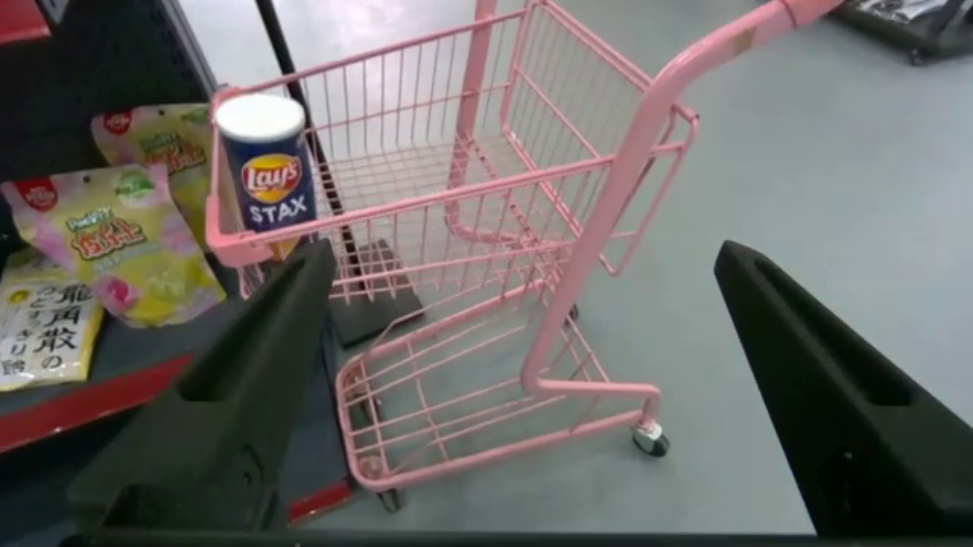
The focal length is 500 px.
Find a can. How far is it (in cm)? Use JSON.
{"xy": [259, 119], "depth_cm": 40.8}
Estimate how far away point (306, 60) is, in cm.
227.4
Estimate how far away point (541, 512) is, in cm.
99.7
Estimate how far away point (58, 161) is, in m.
0.69
